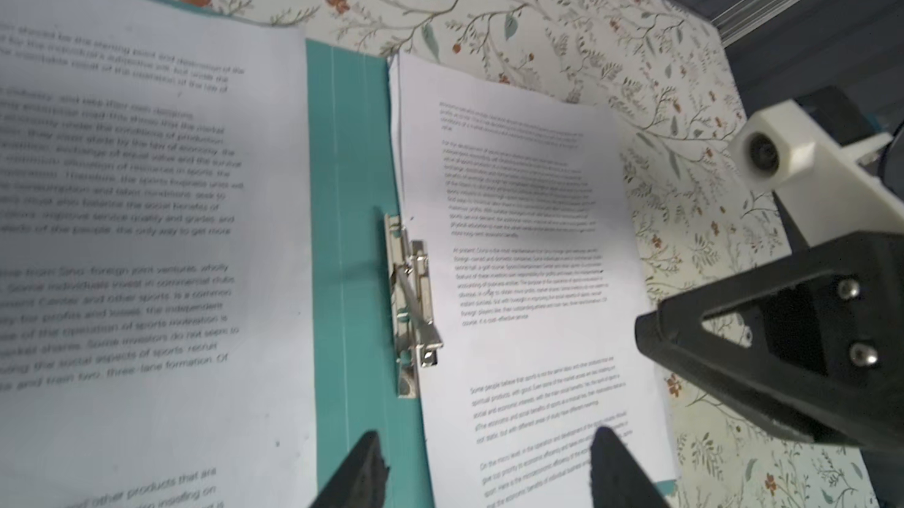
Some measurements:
Prompt: Treating the picture as a map oriented with north at the top, which is further south: the teal folder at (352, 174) or the metal clip?
Response: The metal clip.

Prompt: Are both of these false from the camera's view: 'the teal folder is right of the gripper' and 'the gripper is left of the teal folder'?
Response: Yes.

